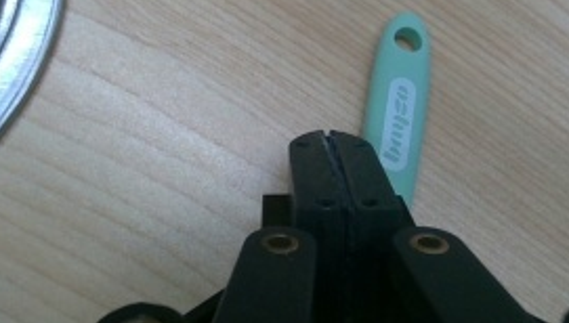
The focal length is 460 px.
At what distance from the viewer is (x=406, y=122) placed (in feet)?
0.385

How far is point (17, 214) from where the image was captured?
0.108 m

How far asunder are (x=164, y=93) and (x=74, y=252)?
0.145 feet

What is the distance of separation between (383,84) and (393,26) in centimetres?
1.8

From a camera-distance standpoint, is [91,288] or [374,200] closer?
[374,200]

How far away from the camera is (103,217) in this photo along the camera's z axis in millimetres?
109

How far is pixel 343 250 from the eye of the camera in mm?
76

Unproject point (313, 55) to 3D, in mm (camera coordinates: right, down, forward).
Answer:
(8, -29, 123)

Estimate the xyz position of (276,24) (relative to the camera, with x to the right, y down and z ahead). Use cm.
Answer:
(-0.2, -3.8, 12.5)

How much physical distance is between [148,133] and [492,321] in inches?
3.48

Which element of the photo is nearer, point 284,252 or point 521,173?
point 284,252

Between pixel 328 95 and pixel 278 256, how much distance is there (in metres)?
0.064

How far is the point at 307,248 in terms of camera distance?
0.069 m

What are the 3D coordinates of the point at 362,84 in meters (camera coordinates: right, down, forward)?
(0.021, -0.021, 0.123)

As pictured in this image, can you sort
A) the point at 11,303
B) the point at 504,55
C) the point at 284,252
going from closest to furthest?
the point at 284,252, the point at 11,303, the point at 504,55

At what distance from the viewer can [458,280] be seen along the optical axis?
0.202 ft

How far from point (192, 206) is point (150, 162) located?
1.5cm

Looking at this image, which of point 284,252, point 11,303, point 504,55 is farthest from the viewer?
point 504,55

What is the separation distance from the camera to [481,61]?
0.419ft

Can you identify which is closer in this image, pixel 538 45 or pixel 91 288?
pixel 91 288

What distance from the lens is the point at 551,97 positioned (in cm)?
12.7

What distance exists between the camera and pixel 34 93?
0.114 m
